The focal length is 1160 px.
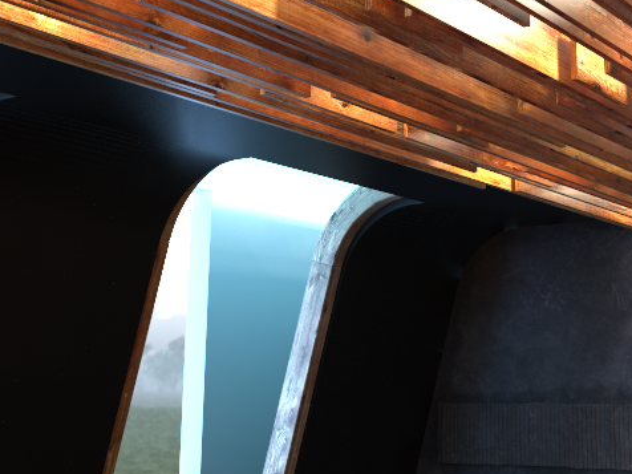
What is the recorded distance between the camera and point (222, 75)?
4.17 meters

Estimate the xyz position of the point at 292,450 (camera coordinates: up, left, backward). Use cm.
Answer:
(-141, 15, -797)

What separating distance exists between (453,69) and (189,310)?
4.76m

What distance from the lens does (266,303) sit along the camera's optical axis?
919cm

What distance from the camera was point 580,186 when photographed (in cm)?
629

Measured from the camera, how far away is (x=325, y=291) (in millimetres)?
7913

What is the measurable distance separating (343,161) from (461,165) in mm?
785

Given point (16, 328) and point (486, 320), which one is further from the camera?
point (486, 320)

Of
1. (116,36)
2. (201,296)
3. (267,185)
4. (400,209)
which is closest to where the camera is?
(116,36)

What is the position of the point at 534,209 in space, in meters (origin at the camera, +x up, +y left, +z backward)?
(0.19, -1.50, -7.93)

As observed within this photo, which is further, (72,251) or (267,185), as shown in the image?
(267,185)

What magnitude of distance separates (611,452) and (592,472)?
21 cm

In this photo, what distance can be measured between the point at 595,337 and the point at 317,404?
6.86 feet

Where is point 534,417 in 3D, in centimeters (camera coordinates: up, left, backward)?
(-133, -161, -866)

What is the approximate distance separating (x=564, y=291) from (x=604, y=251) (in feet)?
1.41

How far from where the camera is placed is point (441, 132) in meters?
4.99

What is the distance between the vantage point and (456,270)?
29.9 feet

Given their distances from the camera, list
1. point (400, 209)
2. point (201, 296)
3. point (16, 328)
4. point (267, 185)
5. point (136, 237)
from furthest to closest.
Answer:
point (267, 185), point (201, 296), point (400, 209), point (136, 237), point (16, 328)

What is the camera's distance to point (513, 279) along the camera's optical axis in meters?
8.91

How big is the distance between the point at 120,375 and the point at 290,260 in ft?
10.1

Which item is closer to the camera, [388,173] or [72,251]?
[72,251]

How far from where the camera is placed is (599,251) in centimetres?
850

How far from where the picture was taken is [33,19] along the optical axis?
3.67 meters
